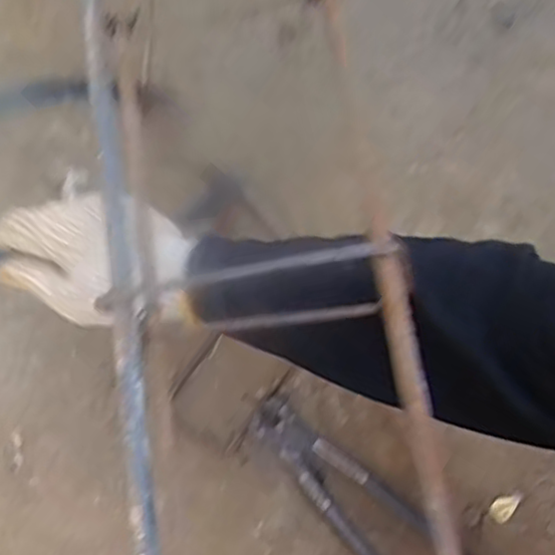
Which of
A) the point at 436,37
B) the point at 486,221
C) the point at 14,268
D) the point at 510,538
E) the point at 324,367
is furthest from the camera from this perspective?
the point at 436,37

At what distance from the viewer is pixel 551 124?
1.971 ft

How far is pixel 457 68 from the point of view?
643 millimetres

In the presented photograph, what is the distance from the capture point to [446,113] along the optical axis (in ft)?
2.055

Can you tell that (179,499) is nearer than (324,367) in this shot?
No

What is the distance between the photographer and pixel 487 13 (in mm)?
641

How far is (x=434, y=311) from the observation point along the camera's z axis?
14.04 inches

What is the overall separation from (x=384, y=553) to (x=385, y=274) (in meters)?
0.287

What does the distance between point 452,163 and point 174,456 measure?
13.17 inches

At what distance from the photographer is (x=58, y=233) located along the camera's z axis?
447 mm

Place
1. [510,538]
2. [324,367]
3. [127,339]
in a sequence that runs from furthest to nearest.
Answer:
1. [510,538]
2. [324,367]
3. [127,339]

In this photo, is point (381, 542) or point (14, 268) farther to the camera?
point (381, 542)

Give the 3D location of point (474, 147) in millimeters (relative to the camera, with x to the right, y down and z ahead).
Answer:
(170, -112, 609)

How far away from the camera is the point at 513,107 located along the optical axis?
61.2 cm

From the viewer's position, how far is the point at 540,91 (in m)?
0.613

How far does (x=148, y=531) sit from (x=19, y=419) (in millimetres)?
345

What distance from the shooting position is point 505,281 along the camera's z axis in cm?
35.3

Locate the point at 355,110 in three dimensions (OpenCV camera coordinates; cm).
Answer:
(7.0, -14.7, 64.0)

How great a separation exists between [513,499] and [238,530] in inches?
8.36

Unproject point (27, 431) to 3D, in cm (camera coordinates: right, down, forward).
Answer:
(-20.2, 12.6, 60.8)

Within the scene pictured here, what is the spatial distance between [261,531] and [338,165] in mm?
312

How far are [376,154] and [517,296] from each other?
0.311 metres

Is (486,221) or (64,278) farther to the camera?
(486,221)
